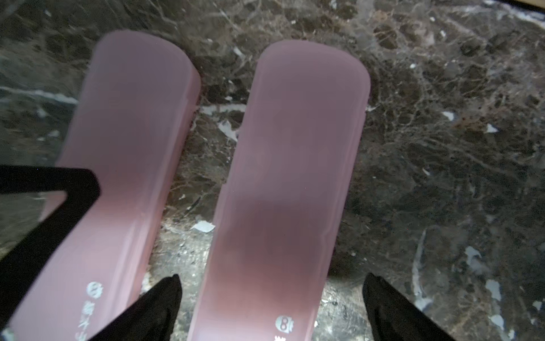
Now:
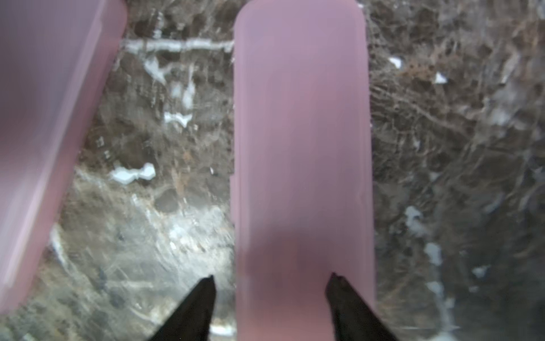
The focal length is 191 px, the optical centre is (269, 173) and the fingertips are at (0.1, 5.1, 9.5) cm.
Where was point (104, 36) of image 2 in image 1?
[187, 108]
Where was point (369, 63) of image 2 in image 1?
[422, 117]
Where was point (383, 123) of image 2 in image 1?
[440, 172]
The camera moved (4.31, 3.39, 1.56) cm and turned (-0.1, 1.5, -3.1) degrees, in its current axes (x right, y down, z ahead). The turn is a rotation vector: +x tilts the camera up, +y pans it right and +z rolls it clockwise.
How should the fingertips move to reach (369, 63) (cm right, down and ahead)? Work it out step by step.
Same point in image 1: (422, 117)
Lens distortion: small
With the camera's turn undone = (422, 117) rotated by (0.1, -1.5, 3.1) degrees = (417, 126)
Shift in y = 126 - 63 = 63 px
Pixels from centre = 126 - 173 = -47 px
Depth = (focal length * move down - pixels from centre * move ahead) / shift = (191 * 3.39 - (-47) * 1.56) / 63 = (647.49 - (-73.32)) / 63 = 720.81 / 63 = 11.4 cm
Right of the camera ≈ 5.9 cm
Down from the camera ≈ -6.1 cm
Offset = (right, down, depth) - fingertips = (5.9, -6.1, 11.4) - (0.1, 5.1, 9.5) = (5.8, -11.2, 1.9) cm
Is that point where the fingertips would close? no
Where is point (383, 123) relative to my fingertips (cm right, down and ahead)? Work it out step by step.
Same point in image 1: (440, 172)
Lens distortion: small, but non-square pixels can throw off triangulation
Estimated depth ≈ 11.9 cm
Right of the camera ≈ 7.1 cm
Down from the camera ≈ -2.9 cm
Offset = (right, down, depth) - fingertips = (7.1, -2.9, 11.9) - (0.1, 5.1, 9.5) = (7.0, -8.0, 2.4) cm
Is that point where the fingertips would close? no
